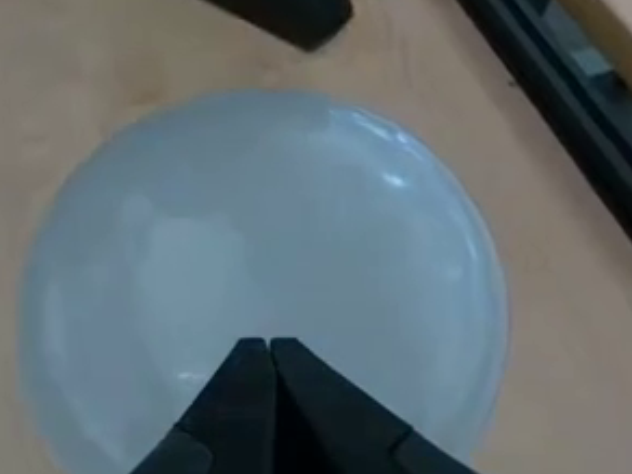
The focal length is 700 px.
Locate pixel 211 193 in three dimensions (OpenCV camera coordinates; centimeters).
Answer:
(-2.3, -0.9, 15.0)

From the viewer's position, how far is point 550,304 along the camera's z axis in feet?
1.085

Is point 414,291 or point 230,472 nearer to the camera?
point 230,472

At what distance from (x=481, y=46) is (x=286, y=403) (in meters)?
0.354

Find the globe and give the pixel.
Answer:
[256, 262]

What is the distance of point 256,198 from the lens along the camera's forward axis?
150mm

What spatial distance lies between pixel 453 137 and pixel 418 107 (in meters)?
0.025

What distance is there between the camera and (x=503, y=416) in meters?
0.304

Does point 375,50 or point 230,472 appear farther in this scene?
point 375,50

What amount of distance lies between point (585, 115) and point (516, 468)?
0.570 ft

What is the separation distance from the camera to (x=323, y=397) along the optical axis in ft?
0.280

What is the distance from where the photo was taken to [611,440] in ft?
0.997

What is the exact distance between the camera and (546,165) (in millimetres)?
368

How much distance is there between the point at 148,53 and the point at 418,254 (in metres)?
0.279

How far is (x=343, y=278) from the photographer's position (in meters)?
0.146

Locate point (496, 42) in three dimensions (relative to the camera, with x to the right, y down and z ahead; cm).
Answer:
(9.5, -10.5, 40.1)

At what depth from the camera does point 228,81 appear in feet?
1.237

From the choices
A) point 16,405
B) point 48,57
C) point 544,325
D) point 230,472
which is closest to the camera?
point 230,472
